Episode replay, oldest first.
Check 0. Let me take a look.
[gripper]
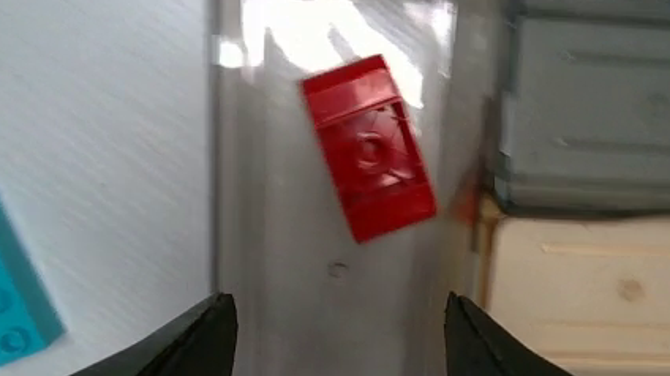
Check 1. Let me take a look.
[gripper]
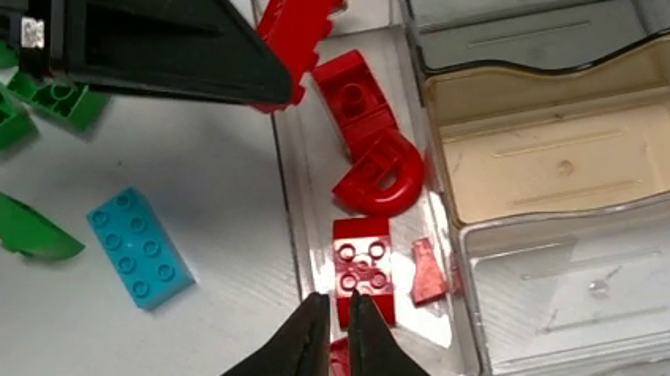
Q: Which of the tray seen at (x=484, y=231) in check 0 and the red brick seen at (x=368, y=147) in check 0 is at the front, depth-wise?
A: The tray, I think.
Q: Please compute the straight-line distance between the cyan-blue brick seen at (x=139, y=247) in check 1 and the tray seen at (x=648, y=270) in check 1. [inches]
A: ~11.2 in
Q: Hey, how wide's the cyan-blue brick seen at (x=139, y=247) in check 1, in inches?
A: I'd say 1.3 in.
